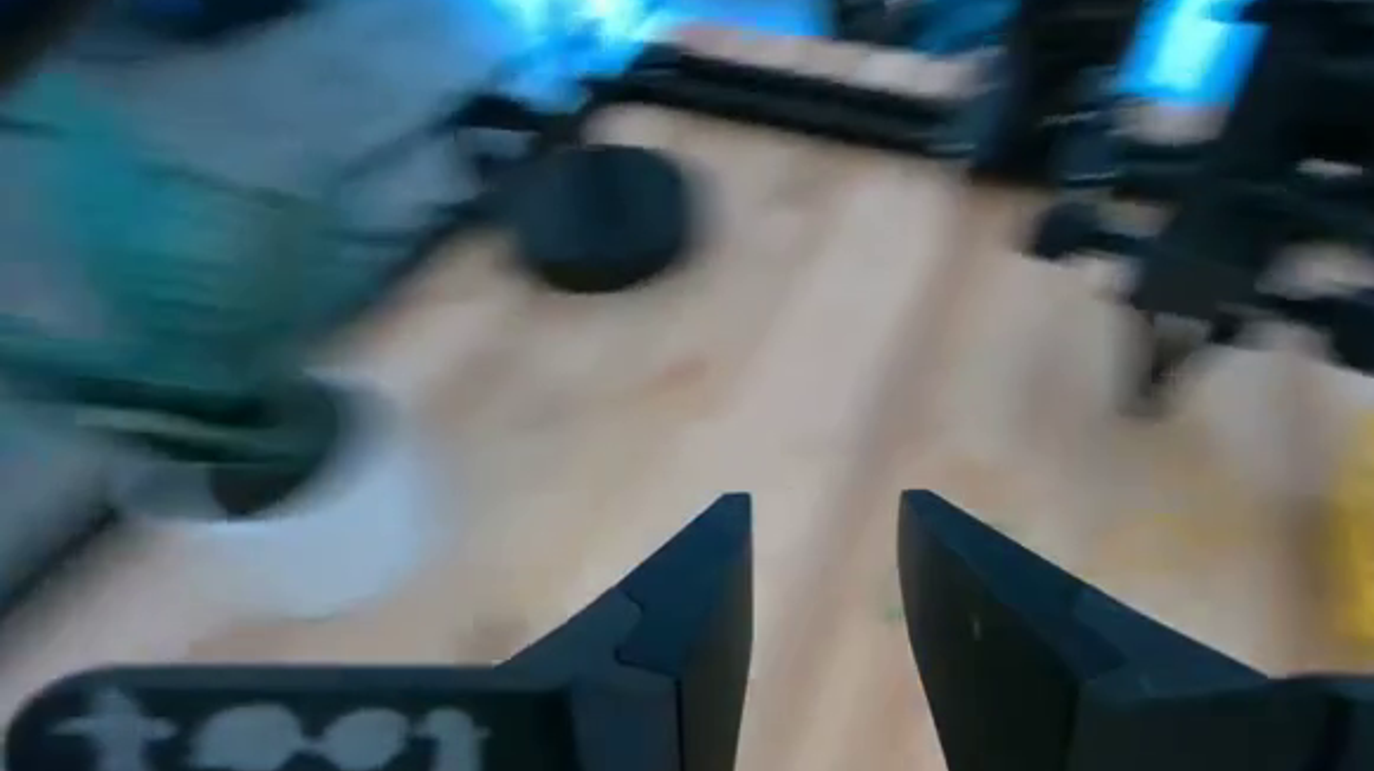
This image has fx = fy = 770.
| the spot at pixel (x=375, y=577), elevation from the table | 0.7in. |
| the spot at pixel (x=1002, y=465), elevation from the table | 0.0in. |
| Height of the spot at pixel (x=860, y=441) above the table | 0.0in. |
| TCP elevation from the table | 9.7in. |
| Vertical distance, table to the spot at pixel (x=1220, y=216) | 5.3in. |
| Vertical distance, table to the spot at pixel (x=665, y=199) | 0.9in. |
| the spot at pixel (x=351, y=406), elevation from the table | 2.7in. |
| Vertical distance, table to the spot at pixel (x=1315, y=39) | 8.3in. |
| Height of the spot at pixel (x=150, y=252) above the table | 6.5in. |
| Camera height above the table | 13.4in. |
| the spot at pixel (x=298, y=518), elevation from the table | 3.0in. |
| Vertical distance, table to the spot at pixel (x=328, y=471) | 2.6in. |
